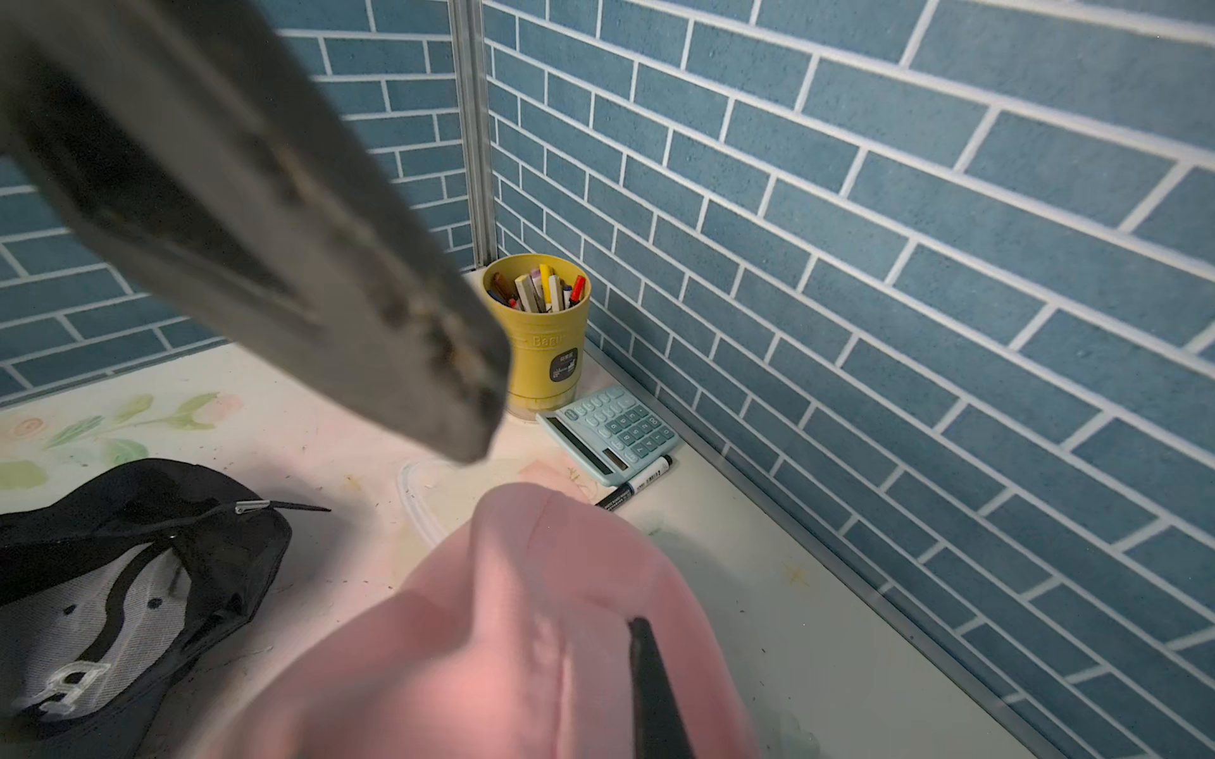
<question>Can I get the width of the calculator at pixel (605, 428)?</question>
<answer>0.117 metres.</answer>
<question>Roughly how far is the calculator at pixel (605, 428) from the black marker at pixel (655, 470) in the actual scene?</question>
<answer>0.076 metres.</answer>
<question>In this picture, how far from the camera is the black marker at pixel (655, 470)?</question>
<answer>0.498 metres.</answer>
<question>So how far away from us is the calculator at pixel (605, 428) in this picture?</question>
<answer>0.518 metres.</answer>
